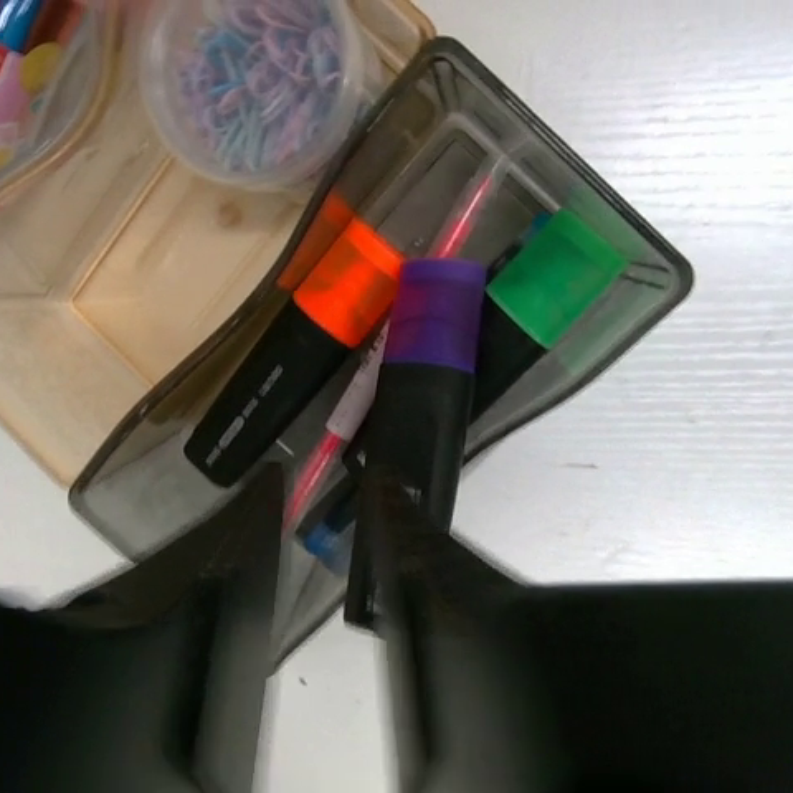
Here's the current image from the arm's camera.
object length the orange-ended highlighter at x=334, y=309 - 4.1 inches
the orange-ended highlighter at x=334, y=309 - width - 1.0 inches
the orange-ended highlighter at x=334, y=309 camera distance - 8.2 inches
